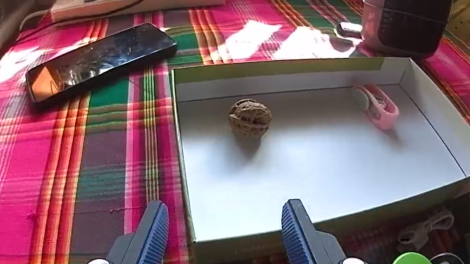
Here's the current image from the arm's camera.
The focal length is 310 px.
Question: The pink clip @ column 382, row 111 is the destination. Which way should the walnut @ column 249, row 118 be pushed: left or right?
Answer: Right

Question: Is the width of the walnut @ column 249, row 118 under 6 cm? Write 1 for yes and 0 for no.
Answer: 1

